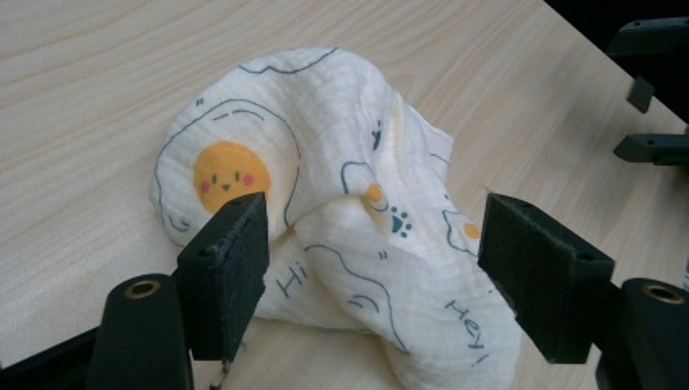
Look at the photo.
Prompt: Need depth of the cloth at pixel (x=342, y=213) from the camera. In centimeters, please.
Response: 13.5 cm

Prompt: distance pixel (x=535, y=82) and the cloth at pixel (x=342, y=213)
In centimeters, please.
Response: 24.8 cm

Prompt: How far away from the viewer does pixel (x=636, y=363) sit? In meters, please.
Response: 0.056 m

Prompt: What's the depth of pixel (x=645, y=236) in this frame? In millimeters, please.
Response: 258 mm

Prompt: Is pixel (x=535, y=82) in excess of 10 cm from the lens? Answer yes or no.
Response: yes

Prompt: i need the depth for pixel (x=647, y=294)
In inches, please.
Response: 2.5 in

